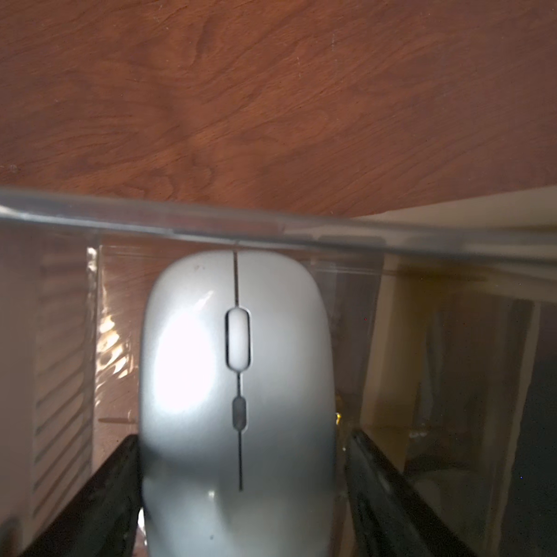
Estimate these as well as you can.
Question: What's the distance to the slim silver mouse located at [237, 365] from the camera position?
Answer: Close to 8.4 cm.

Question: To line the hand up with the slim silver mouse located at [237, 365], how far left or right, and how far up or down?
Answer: Slide 0.4 cm left and 3.0 cm up.

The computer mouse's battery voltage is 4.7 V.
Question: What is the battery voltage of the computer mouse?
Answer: 4.7 V

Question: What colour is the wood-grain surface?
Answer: It is reddish-brown.

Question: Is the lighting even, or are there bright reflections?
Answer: Uneven, with bright reflections

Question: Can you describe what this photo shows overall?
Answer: A silver computer mouse sits between two dark gripper fingers, seen from above. Around it are clear plastic walls, with a tan edge and darker areas to the right. A reddish-brown wood-grain surface fills the top of the view.

